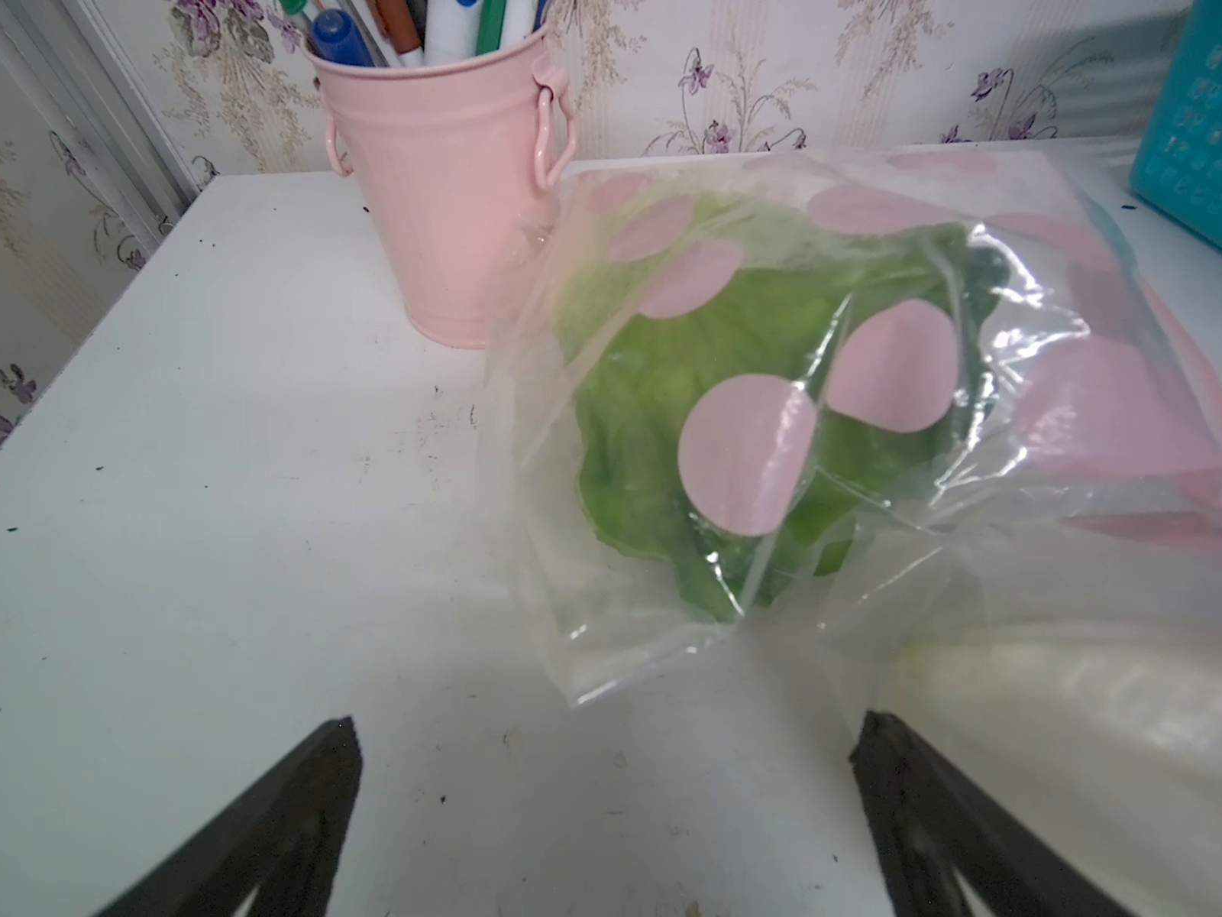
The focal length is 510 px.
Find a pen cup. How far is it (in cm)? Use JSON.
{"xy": [444, 135], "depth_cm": 17.5}
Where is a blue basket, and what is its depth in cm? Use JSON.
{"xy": [1207, 157], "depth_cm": 27.9}
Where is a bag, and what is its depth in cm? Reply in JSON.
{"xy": [795, 338], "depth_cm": 9.5}
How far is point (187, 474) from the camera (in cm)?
22.1
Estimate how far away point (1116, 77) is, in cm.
38.1
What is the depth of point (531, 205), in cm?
20.2
